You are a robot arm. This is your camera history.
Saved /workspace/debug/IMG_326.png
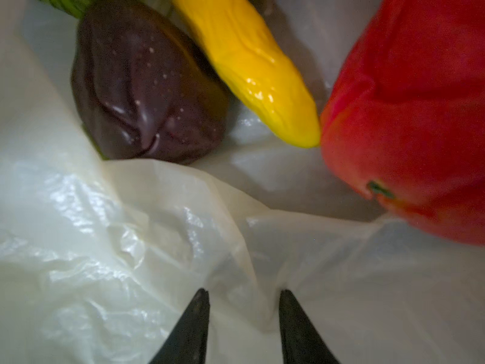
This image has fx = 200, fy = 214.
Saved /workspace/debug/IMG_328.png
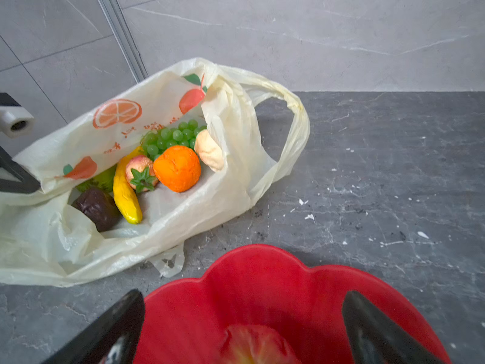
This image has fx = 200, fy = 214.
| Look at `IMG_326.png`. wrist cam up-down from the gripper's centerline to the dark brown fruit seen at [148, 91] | Up 8.2 cm |
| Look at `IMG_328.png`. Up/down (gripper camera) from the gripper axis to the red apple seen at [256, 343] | Down |
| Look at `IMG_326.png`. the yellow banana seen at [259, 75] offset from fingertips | Right 0.7 cm / up 8.6 cm / forward 2.1 cm |
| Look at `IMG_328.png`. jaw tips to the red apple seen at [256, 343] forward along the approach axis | 3.1 cm |
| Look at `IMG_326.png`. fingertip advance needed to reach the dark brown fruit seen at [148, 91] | 0.9 cm |
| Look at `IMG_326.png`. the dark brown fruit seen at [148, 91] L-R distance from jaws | Left 3.0 cm |
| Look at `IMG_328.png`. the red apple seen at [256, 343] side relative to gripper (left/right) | Right |
